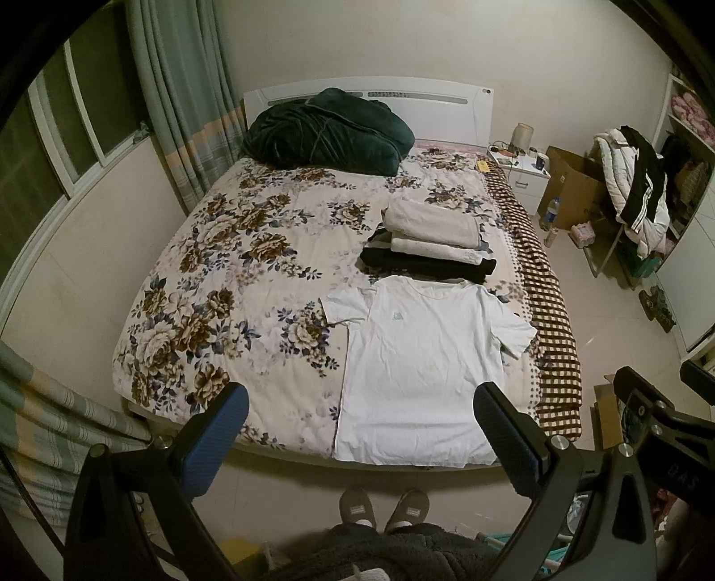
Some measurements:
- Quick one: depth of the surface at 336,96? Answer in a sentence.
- From the viewpoint of this photo, the surface at 336,96 is 124.4 centimetres away.
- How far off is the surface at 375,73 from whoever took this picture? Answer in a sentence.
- The scene depth at the surface at 375,73 is 128.9 centimetres.
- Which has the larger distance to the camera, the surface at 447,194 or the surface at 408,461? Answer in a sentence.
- From the camera's viewpoint, the farther of the surface at 447,194 and the surface at 408,461 is the surface at 447,194.
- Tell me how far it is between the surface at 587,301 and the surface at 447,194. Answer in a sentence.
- The vector from the surface at 587,301 to the surface at 447,194 has a length of 116.4 centimetres.
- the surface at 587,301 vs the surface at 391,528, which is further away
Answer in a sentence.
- Given the surface at 587,301 and the surface at 391,528, the farther one from the lens is the surface at 587,301.
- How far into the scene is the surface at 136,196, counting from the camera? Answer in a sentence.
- The distance from the camera to the surface at 136,196 is 95.5 centimetres.
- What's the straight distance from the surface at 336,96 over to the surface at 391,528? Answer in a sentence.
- As the crow flies, the surface at 336,96 to the surface at 391,528 is 207.1 centimetres.
